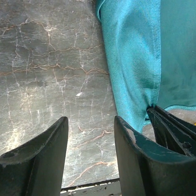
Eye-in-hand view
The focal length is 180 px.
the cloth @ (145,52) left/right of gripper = right
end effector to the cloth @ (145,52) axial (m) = 0.08
